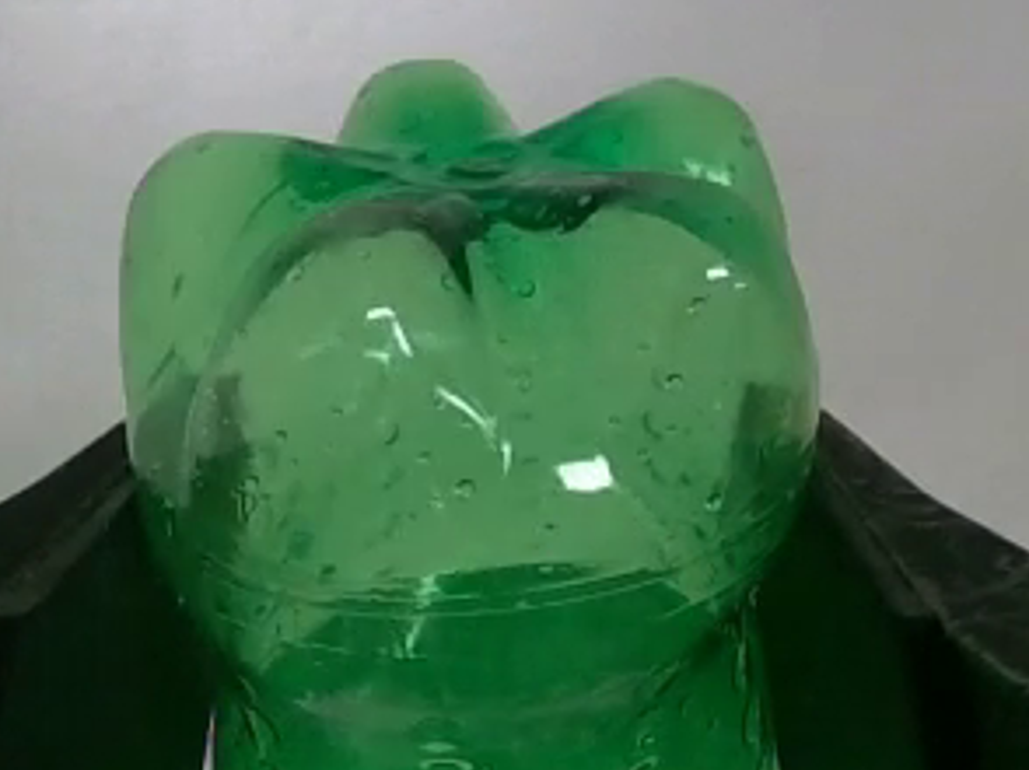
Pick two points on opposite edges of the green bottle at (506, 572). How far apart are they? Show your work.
Real size ≈ 4.9 cm
Opposite edges: (166, 572), (764, 572)
Size in the image = 764 - 166 = 598 px
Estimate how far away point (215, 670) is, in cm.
11.1
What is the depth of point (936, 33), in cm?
38.7
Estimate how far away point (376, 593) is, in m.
0.101
